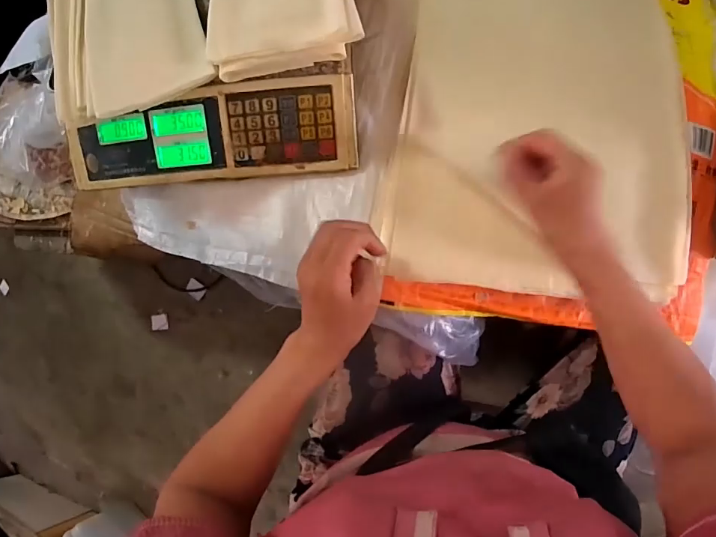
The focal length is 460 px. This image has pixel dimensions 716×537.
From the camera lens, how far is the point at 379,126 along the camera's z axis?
0.472 m

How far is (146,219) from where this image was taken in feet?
1.581

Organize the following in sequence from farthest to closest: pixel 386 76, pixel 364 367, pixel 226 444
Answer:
pixel 364 367
pixel 386 76
pixel 226 444

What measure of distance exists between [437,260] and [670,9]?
513mm

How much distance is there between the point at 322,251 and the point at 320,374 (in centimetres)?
10.5

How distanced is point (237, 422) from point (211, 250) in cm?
19.2

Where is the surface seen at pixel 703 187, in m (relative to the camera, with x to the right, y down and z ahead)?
(0.422, -0.089, 0.446)

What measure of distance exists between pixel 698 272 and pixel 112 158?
0.734 meters

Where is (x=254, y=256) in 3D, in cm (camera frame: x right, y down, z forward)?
(-10.5, -1.0, 46.2)

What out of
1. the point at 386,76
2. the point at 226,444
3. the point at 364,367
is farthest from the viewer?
the point at 364,367

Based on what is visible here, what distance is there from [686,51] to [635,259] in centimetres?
30.6

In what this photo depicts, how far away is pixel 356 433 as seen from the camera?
52.9 centimetres

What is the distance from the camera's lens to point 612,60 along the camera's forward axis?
16.96 inches

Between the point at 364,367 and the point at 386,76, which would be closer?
the point at 386,76

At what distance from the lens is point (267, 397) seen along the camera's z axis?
37.1 centimetres

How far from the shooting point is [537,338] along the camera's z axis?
2.703ft

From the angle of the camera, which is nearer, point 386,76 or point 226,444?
point 226,444

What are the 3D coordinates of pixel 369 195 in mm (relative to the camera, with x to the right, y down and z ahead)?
(11, -73, 463)

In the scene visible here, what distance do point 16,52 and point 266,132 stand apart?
60.0cm

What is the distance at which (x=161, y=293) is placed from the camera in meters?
1.025

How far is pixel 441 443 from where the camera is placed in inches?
18.11

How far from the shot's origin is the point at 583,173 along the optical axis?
0.312 meters
